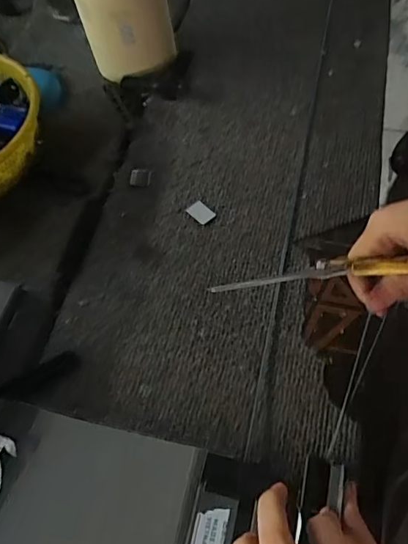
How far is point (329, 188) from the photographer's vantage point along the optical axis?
1.447 ft

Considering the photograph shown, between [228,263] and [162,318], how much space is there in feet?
0.254

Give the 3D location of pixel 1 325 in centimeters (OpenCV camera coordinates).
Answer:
(-16.4, 4.4, 38.1)

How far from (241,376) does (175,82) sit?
33.2 centimetres

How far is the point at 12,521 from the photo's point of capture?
0.299 m

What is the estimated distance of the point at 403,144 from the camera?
1598 millimetres

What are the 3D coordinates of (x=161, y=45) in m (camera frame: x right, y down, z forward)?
(-0.046, -0.248, 0.502)

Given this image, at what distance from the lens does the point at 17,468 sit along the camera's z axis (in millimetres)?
312

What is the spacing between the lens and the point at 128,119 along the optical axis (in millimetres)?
498

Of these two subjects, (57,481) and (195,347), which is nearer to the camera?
(57,481)

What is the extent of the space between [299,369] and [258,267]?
98mm

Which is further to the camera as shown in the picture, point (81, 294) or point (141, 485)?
point (81, 294)

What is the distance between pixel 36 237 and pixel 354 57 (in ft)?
1.334

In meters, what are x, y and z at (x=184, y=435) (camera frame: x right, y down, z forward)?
(-0.014, 0.121, 0.342)

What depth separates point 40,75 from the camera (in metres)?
0.541

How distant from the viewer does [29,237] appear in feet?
1.430

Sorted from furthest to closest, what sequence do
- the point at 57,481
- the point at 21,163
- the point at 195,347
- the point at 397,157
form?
the point at 397,157, the point at 21,163, the point at 195,347, the point at 57,481

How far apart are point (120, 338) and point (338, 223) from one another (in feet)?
0.724

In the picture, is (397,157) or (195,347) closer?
(195,347)

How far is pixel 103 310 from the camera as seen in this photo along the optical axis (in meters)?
0.393

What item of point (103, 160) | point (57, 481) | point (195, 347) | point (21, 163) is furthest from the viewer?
point (103, 160)

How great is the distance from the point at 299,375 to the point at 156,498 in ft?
0.446

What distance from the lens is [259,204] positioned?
0.440 meters
